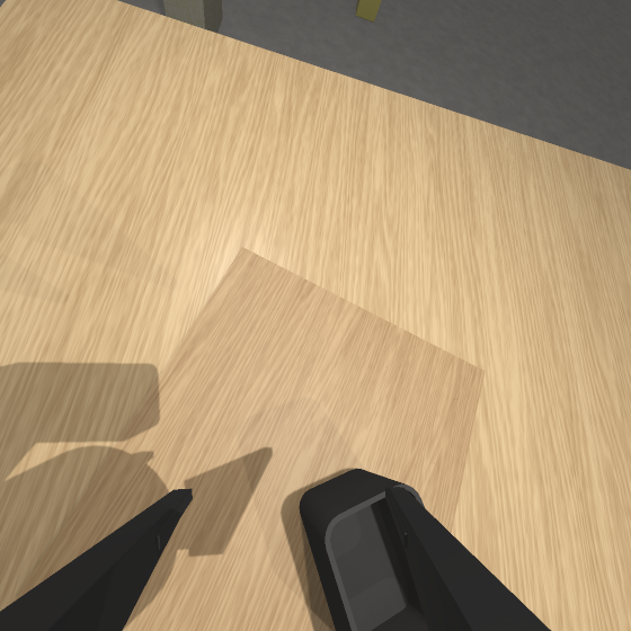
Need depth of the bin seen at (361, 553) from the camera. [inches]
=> 9.5 inches
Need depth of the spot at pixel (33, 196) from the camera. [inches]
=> 11.0 inches
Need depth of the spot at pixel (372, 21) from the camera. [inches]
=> 64.2 inches
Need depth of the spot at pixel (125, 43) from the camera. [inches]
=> 14.1 inches
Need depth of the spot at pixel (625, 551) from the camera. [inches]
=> 11.7 inches
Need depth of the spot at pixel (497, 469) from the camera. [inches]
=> 11.6 inches
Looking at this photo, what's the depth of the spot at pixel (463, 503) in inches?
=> 10.9 inches
